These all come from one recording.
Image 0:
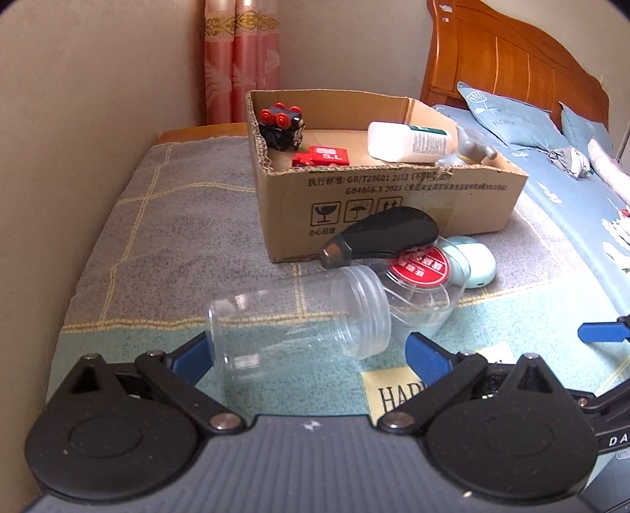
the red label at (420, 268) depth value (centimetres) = 17.6
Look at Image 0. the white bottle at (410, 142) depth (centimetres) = 28.4
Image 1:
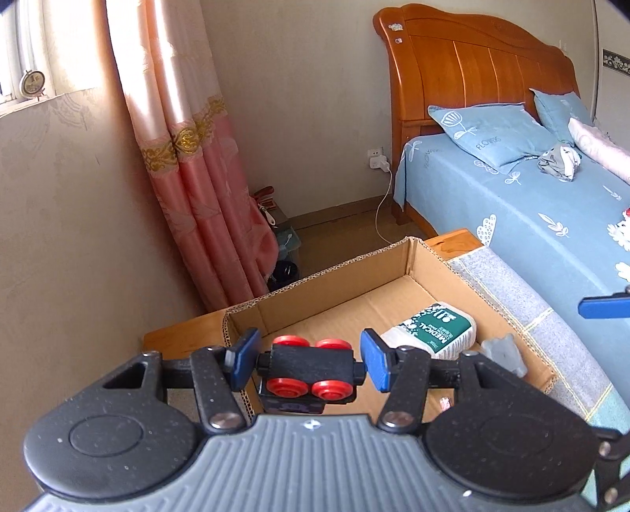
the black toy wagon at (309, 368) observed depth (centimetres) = 12.5
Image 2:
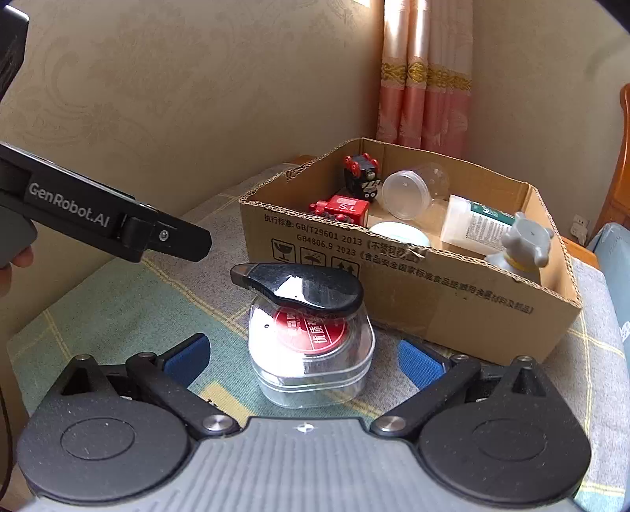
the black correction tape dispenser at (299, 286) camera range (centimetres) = 17.6
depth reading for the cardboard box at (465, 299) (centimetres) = 16.2
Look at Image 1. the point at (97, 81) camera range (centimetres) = 34.4
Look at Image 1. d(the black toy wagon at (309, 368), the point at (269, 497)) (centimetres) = 8.6
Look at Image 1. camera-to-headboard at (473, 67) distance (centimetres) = 102.2
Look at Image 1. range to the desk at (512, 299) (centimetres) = 34.7
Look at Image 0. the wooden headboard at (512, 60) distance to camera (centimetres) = 97.1
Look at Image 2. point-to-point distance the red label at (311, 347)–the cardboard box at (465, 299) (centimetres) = 9.9
